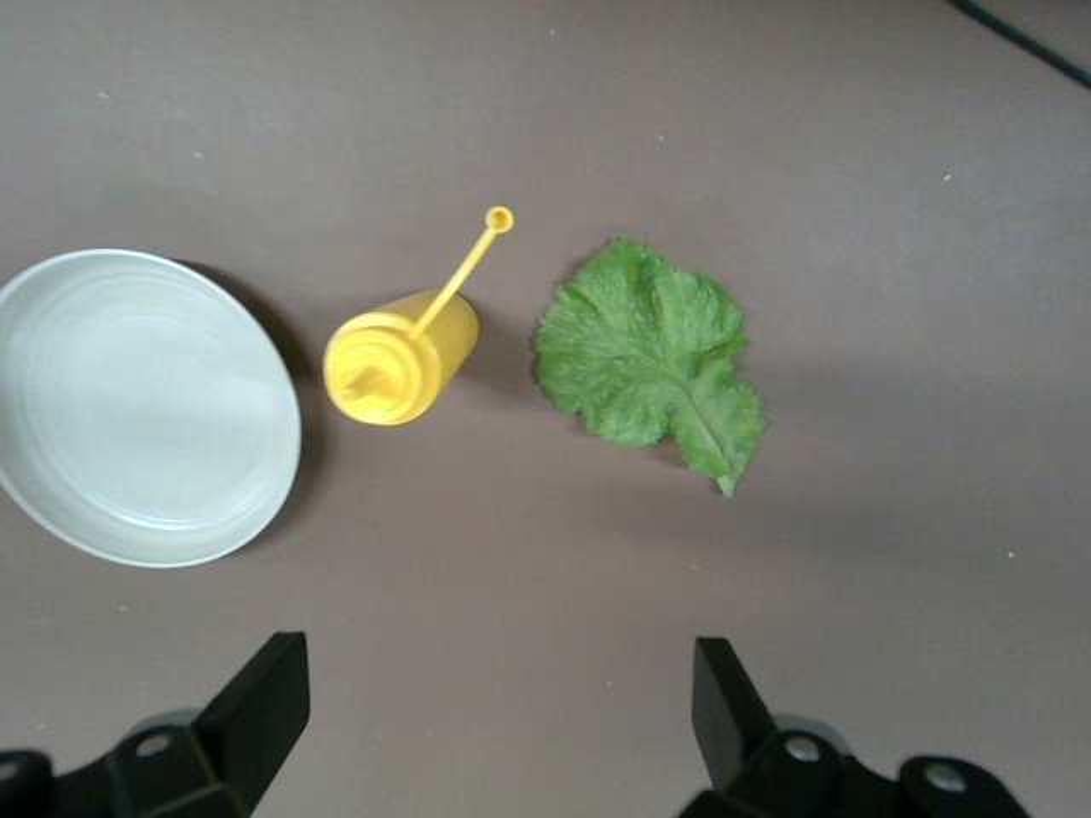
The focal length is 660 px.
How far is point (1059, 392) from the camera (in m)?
0.407
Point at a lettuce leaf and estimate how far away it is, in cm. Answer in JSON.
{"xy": [638, 339], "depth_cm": 39.0}
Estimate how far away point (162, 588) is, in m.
0.451
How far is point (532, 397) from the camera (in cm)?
41.3
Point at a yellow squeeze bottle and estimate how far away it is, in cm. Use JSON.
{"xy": [392, 357], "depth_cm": 25.5}
